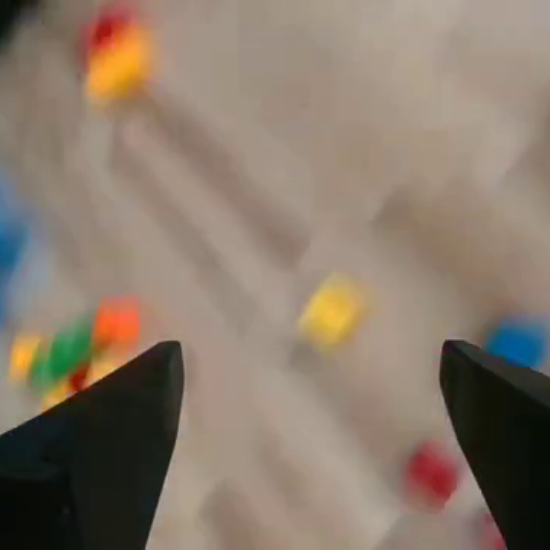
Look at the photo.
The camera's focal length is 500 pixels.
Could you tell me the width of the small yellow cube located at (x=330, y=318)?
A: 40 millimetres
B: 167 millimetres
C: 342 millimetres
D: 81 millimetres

A

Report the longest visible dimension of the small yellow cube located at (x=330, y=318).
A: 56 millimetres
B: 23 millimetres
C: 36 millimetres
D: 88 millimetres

A

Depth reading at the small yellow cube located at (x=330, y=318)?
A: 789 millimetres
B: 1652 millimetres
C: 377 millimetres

C

